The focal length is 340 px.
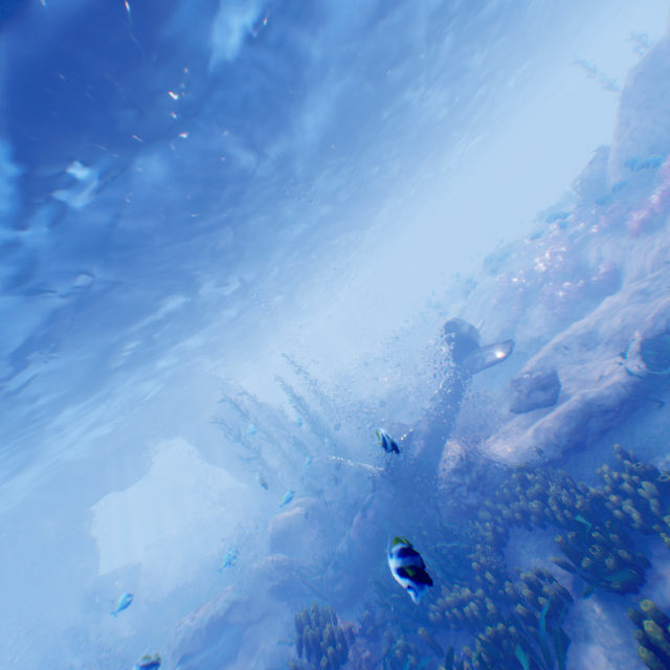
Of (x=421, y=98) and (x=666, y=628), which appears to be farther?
(x=421, y=98)

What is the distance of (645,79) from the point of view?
14469 millimetres

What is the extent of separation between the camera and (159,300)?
14945 mm

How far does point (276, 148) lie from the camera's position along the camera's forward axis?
1231 centimetres

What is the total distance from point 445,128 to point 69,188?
25788 millimetres

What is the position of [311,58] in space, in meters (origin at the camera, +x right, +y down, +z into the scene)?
(-0.71, -8.31, 10.05)

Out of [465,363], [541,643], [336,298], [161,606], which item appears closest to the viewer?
[541,643]

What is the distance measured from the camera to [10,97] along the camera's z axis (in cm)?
580

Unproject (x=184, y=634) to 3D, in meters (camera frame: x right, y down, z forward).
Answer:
(-5.54, 11.07, 12.36)

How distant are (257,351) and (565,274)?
33526mm

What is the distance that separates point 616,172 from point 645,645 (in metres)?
19.5

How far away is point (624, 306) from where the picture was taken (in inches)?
411

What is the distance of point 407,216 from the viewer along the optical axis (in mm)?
43812

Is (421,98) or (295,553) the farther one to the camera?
(421,98)

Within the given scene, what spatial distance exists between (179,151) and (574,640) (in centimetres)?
1323

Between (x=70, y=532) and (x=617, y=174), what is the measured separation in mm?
40153

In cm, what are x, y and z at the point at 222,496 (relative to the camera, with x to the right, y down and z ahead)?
(-1113, 1599, 3312)

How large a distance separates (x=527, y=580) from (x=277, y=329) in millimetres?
36662

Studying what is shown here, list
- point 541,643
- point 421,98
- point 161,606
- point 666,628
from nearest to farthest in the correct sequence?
point 666,628, point 541,643, point 421,98, point 161,606

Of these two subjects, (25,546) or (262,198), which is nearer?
(262,198)

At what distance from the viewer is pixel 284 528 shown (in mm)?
14828

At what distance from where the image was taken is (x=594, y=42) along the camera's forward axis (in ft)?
136

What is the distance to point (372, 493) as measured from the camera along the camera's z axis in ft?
36.7
